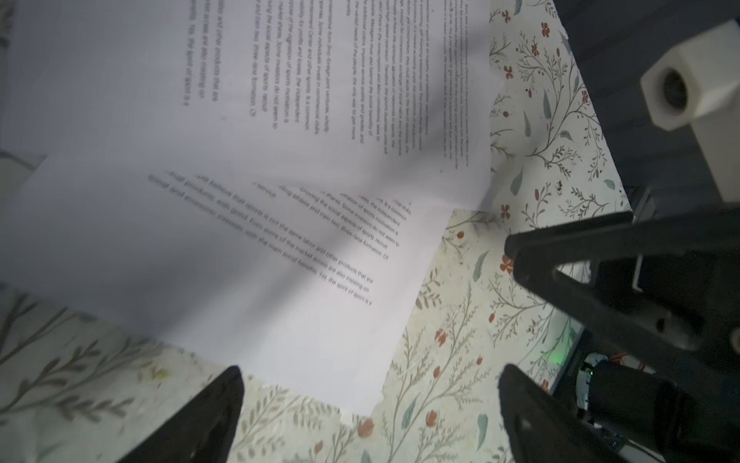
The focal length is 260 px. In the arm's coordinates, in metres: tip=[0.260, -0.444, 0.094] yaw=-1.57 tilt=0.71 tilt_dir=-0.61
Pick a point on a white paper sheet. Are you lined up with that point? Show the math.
White paper sheet: pixel (263, 275)
Going straight down, the gripper lands at: (312, 331)
Offset right in the picture ~ -0.030 m
Offset up in the picture ~ 0.033 m
Picture right, in the arm's axes = (cos(yaw), sin(yaw)) = (cos(-1.57), sin(-1.57)) = (0.001, -1.000)
Picture up, in the arm's axes = (-sin(yaw), cos(yaw)) = (1.000, 0.001)
Move = offset right * picture right + offset up * picture up = -0.030 * (0.001, -1.000) + 0.033 * (1.000, 0.001) = (0.033, 0.030) m
New position = tip + move = (0.260, -0.444) + (0.033, 0.030) = (0.293, -0.414) m
Distance to move = sqrt(0.033**2 + 0.030**2) = 0.045 m
Lined up (within 0.02 m)? 0.045 >= 0.02, so no
